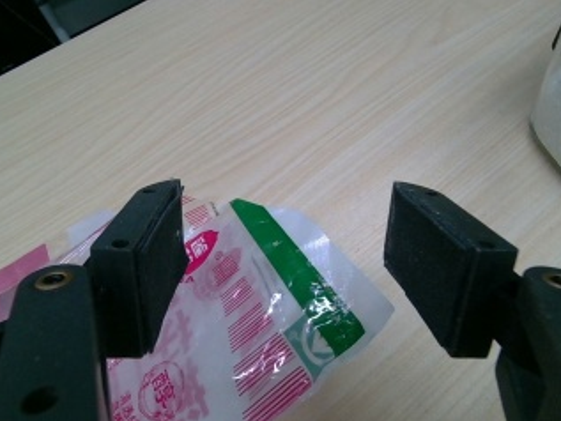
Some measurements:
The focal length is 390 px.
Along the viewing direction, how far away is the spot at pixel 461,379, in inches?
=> 6.0in
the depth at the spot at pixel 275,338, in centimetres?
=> 12.4cm
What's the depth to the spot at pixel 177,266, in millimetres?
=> 107mm
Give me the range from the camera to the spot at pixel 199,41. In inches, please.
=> 14.7in
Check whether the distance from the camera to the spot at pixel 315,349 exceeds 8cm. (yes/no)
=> Yes
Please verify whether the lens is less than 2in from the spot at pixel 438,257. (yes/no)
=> No
